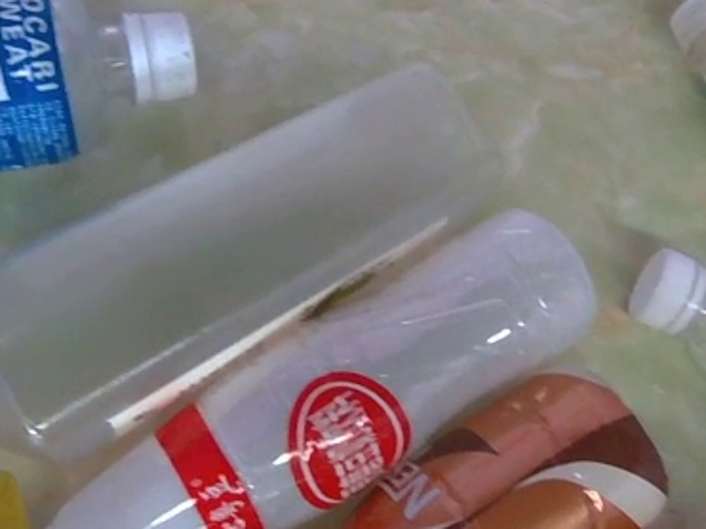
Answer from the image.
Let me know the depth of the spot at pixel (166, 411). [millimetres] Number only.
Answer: 220
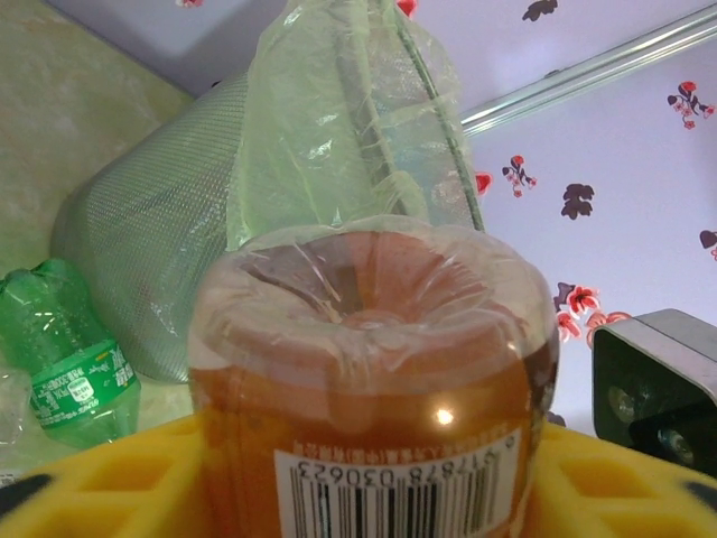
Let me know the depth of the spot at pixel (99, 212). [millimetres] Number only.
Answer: 313
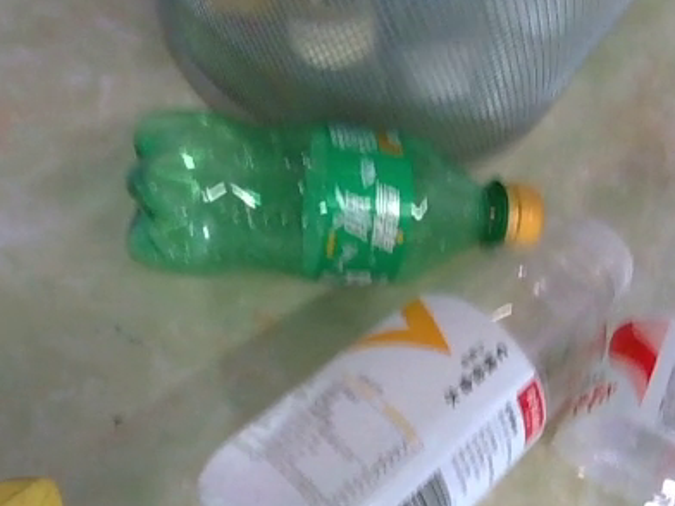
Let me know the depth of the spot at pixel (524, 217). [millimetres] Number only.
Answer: 269
